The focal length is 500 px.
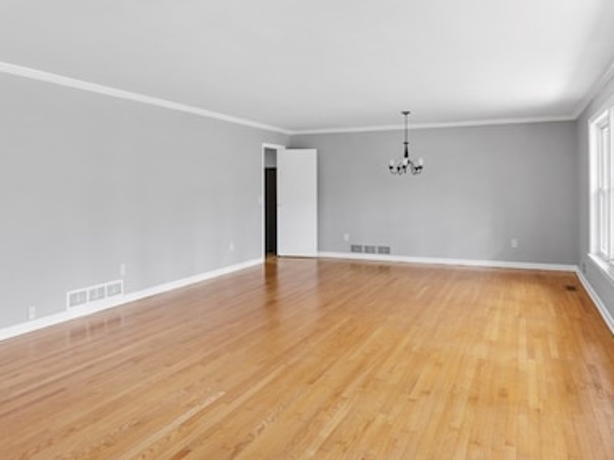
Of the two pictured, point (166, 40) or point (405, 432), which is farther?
point (166, 40)

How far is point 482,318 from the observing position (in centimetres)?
543

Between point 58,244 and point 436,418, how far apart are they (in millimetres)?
3923

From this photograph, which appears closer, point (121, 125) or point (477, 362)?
point (477, 362)

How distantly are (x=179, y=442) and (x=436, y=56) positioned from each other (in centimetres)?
352

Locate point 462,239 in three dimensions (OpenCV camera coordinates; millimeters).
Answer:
(2705, 143, 8946)

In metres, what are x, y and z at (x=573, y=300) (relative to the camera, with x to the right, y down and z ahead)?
(3.19, 0.82, 6.27)

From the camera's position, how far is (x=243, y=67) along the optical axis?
452cm

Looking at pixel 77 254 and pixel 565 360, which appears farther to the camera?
pixel 77 254

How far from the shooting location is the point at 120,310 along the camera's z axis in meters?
5.67

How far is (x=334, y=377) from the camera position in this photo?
375 centimetres

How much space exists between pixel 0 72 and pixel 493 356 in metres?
4.96

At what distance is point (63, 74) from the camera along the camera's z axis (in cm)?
473

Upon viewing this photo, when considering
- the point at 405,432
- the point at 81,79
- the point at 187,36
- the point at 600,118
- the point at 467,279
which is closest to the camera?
the point at 405,432

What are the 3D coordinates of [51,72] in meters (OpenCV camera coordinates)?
(-2.50, -1.54, 4.65)

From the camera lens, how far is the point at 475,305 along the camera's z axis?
6.03 metres

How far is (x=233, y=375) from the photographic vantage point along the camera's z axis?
3753 millimetres

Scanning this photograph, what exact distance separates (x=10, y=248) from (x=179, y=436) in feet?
9.14

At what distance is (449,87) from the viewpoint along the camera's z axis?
565cm

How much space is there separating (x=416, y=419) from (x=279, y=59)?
117 inches

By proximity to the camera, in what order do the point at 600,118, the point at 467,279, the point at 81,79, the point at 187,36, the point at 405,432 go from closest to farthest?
the point at 405,432 → the point at 187,36 → the point at 81,79 → the point at 600,118 → the point at 467,279

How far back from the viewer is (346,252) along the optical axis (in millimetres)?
9745

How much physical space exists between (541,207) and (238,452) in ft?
23.9
